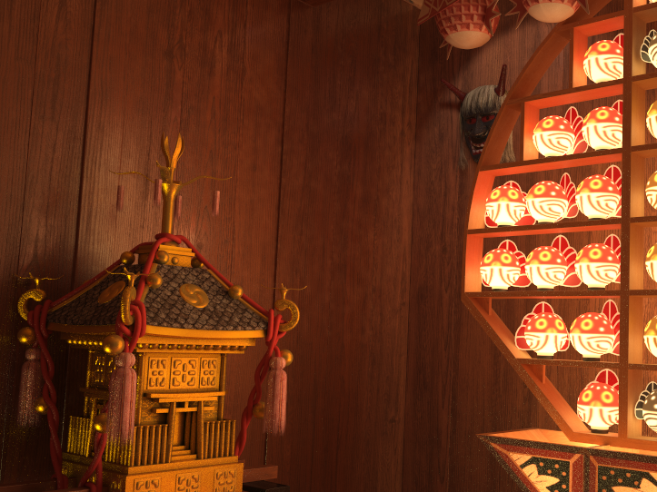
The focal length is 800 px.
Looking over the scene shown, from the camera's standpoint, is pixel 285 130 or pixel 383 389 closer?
pixel 285 130

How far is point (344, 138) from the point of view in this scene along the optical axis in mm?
3511

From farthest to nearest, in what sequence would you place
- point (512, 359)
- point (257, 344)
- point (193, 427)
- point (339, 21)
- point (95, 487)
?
point (339, 21), point (257, 344), point (512, 359), point (193, 427), point (95, 487)

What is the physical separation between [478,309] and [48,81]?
5.09 ft

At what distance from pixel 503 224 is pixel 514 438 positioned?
2.41ft

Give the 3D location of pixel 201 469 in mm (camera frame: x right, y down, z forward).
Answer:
(-357, 637, 2331)

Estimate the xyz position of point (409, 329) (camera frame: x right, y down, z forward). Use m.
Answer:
(0.38, 0.39, 3.74)

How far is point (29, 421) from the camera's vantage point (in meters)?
2.43

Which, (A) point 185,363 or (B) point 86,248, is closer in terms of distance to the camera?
(A) point 185,363

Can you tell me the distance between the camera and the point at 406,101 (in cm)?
381

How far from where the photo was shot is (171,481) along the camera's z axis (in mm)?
2266

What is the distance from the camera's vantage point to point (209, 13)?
3.05 meters

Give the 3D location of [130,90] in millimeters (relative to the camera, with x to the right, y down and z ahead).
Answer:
(-656, -522, 2816)

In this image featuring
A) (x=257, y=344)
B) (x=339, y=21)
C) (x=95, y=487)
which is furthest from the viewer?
(x=339, y=21)

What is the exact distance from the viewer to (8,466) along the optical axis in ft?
8.13

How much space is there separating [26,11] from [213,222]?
0.90m

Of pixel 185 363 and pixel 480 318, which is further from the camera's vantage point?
pixel 480 318

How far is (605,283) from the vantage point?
7.96ft

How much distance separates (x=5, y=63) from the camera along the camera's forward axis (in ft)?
8.33

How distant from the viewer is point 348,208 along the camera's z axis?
3.51 meters

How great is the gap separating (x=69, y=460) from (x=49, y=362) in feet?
0.95

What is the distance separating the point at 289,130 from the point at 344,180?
0.36 m

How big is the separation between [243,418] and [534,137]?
1.30 m
